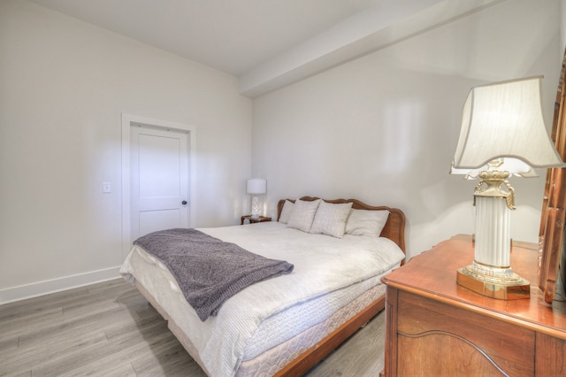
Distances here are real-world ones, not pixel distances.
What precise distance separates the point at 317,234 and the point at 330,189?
755 mm

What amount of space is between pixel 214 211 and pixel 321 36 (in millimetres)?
2998

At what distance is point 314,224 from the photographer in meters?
2.87

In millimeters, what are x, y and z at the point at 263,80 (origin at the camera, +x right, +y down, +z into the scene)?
(-311, -1680, 3756)

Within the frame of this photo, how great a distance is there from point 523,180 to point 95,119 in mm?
4411

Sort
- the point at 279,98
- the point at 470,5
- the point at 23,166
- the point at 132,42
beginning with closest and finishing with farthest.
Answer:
the point at 470,5, the point at 23,166, the point at 132,42, the point at 279,98

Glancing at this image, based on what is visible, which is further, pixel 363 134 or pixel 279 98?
pixel 279 98

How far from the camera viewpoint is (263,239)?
248cm

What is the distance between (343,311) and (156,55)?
3899 millimetres

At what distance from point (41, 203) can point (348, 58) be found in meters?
3.92

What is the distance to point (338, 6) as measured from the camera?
98.2 inches

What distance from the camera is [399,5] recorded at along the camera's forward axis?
227cm

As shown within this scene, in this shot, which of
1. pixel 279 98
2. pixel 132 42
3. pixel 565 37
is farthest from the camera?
pixel 279 98

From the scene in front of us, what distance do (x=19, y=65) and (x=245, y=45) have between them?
2.45 m

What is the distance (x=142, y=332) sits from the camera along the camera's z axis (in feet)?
6.47

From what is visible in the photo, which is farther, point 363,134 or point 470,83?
point 363,134

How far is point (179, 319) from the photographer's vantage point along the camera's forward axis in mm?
1498

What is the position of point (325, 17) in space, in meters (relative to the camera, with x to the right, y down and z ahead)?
(0.47, -1.90, 2.66)

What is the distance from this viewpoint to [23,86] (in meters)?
2.53

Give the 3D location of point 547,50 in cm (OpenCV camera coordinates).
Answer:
(203, -106, 184)

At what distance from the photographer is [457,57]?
7.38ft

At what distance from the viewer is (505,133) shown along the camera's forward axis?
2.55 feet

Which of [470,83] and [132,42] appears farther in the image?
[132,42]
